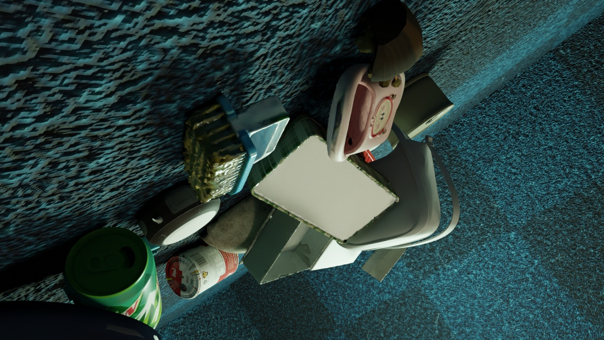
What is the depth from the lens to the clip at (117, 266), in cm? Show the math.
Edges: (68, 255), (152, 255)
Physical size across the view ≈ 10.7 cm
Size in the image = 152 - 68 = 84 px
Focal length ≈ 430 px
Distance from the camera = focal length × physical size / size in the image = 430 × 10.7 / 84 = 54.8 cm
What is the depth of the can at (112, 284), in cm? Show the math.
Edges: (80, 238), (154, 328)
Physical size across the view ≈ 12.5 cm
Size in the image = √((154 - 80)² + (328 - 238)²) = 117 px
Distance from the camera = focal length × physical size / size in the image = 430 × 12.5 / 117 = 45.9 cm
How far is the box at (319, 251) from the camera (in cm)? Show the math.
Edges: (254, 239), (382, 279)
Physical size across the view ≈ 26.5 cm
Size in the image = √((382 - 254)² + (279 - 239)²) = 134 px
Distance from the camera = focal length × physical size / size in the image = 430 × 26.5 / 134 = 85.0 cm
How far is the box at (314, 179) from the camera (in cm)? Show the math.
Edges: (284, 130), (384, 211)
Physical size across the view ≈ 17.0 cm
Size in the image = √((384 - 284)² + (211 - 130)²) = 129 px
Distance from the camera = focal length × physical size / size in the image = 430 × 17.0 / 129 = 56.7 cm
